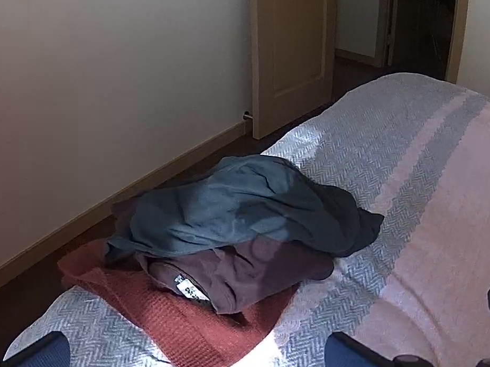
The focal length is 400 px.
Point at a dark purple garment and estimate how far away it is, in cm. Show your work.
Position in the image: (252, 278)
Edge pixels: (228, 246), (236, 313)
Size in the image = sqrt((236 - 228)^2 + (313 - 246)^2) = 67 px
Actual size: about 9.2 cm
Depth = focal length * actual size / size in the image = 400 * 9.2 / 67 = 54.9 cm
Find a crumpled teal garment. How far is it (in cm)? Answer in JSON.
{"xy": [248, 215], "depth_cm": 54.2}
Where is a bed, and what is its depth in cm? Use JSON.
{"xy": [469, 198], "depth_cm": 68.7}
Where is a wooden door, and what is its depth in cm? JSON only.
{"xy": [289, 19], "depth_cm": 175.9}
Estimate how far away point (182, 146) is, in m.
1.811
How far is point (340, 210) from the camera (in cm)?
63.6
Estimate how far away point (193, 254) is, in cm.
52.9
